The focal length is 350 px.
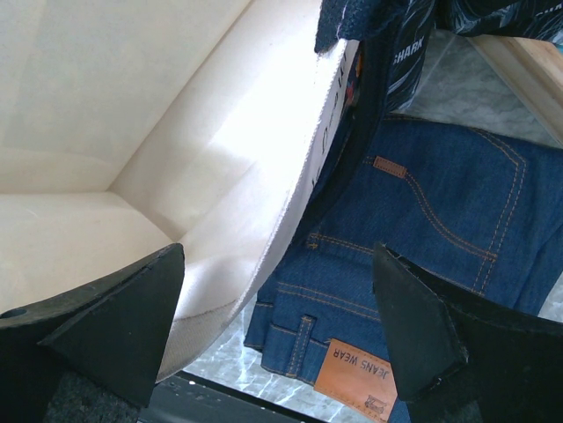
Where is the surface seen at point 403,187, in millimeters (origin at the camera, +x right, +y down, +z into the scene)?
(99, -19, 296)

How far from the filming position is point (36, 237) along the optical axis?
0.698 ft

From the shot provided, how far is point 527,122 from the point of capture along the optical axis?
0.31 m

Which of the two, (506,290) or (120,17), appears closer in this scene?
(120,17)

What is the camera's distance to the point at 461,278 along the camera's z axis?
0.949 ft

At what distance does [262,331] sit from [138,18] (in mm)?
286

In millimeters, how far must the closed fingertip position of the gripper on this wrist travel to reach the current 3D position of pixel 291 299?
177

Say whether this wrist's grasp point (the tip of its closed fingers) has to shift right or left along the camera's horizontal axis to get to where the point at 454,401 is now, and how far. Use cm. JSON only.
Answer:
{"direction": "right", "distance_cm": 4.2}

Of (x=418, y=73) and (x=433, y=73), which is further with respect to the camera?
(x=433, y=73)

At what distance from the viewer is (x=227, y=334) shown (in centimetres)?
35.8

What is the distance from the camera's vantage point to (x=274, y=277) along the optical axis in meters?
0.32

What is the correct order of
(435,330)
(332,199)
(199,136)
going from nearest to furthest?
(435,330), (332,199), (199,136)

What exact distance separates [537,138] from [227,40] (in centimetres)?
30.6

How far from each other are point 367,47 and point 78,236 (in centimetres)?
22.7

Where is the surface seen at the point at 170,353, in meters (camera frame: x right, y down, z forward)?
(-0.042, 0.052, 0.125)

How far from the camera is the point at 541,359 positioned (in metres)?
0.05

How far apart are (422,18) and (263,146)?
0.613 feet

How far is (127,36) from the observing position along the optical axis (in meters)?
0.27

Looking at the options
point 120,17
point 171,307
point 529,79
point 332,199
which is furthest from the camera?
point 529,79

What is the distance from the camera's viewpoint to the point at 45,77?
0.767 ft

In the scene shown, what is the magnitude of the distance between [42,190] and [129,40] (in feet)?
0.47

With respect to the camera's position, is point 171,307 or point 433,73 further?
point 433,73

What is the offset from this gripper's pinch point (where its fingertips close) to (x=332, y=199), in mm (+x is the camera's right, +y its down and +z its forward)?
(36, -25, 83)

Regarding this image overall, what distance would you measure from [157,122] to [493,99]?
1.077 ft

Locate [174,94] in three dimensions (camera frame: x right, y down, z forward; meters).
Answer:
(-0.116, -0.119, 0.355)

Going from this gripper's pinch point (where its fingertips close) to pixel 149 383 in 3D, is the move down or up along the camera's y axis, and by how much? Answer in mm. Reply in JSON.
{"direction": "down", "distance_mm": 38}

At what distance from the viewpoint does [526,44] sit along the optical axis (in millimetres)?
259
